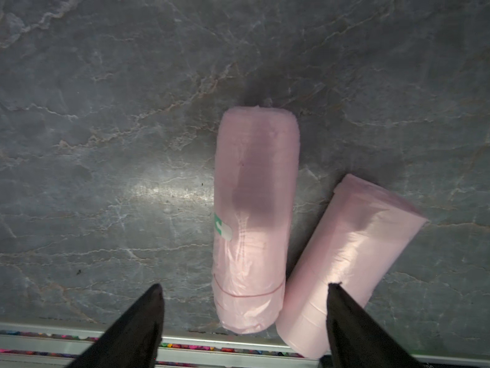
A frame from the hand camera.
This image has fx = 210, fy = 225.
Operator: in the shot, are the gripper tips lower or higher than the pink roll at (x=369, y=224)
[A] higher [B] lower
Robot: B
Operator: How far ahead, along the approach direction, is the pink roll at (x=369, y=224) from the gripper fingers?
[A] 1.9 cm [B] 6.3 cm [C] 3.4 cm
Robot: C
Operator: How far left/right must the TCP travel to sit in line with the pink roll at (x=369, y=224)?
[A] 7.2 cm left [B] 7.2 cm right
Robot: B
